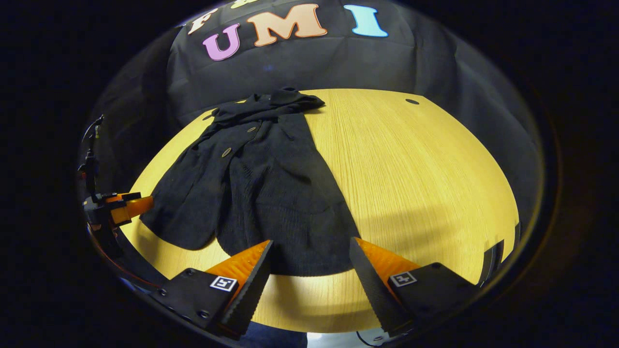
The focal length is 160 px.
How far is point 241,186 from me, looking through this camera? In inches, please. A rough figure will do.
7 inches
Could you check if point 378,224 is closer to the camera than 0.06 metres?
no
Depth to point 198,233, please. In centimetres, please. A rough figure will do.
16 centimetres
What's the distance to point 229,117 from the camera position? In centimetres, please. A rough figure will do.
34 centimetres
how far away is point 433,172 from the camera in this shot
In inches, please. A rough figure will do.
7 inches
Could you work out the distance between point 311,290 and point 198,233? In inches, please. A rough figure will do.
6 inches
